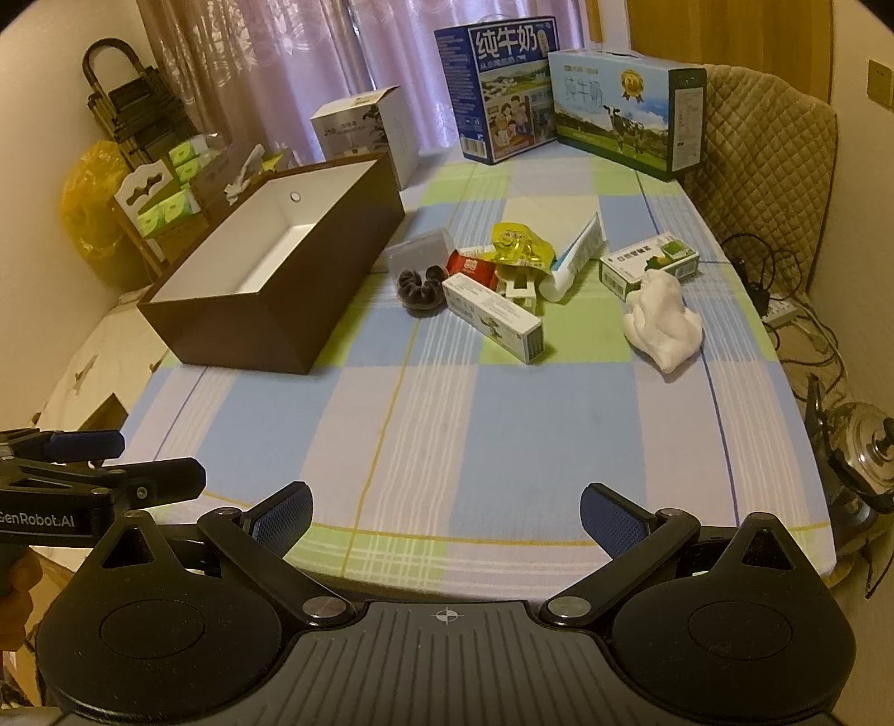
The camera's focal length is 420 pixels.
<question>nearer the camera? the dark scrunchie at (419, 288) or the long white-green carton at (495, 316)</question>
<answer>The long white-green carton is closer to the camera.</answer>
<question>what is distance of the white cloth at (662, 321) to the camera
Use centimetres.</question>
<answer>It's about 32.9 cm away.</answer>
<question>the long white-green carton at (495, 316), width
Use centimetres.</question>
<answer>Around 4.3 cm across.</answer>
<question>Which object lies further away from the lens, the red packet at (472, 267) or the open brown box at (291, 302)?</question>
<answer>The red packet, I'd say.</answer>
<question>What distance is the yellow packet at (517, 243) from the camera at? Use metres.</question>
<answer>Close to 0.441 m.</answer>
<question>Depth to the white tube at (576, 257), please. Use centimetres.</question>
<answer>The white tube at (576, 257) sits about 43.6 cm away.</answer>
